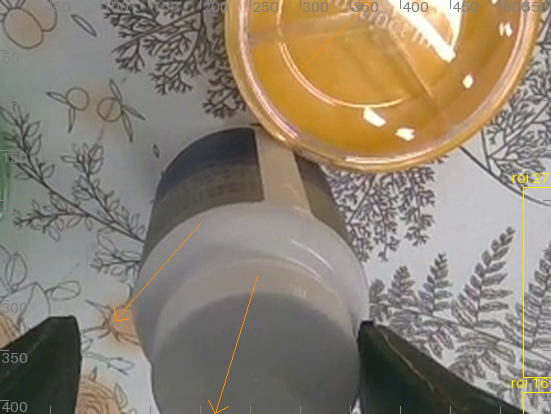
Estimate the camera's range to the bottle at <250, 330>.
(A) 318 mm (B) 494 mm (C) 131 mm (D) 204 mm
C
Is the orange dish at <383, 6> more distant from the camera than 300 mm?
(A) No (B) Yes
A
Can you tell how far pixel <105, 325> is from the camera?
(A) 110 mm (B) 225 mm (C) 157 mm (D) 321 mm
B
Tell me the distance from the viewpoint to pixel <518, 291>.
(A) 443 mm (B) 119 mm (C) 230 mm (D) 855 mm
C
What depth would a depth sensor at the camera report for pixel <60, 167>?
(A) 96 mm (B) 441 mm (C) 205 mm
C
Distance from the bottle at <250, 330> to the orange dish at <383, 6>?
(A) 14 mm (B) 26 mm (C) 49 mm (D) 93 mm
D
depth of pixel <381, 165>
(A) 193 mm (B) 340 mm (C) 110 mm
A
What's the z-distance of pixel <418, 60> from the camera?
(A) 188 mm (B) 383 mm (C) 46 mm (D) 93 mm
A
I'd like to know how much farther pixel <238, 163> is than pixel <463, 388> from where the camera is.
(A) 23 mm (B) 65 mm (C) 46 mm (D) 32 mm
B
